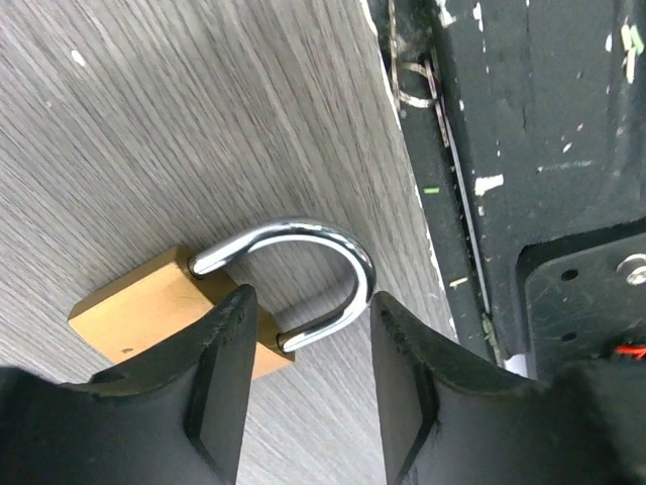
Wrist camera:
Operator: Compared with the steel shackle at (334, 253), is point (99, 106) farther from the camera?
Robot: No
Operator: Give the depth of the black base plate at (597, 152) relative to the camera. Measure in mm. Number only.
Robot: 129
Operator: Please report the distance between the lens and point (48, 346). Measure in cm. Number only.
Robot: 17.5
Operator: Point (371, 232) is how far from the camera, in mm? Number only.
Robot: 147
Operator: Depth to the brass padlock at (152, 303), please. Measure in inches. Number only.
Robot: 5.5
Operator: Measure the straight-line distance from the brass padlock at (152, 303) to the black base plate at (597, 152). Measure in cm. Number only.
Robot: 14.4
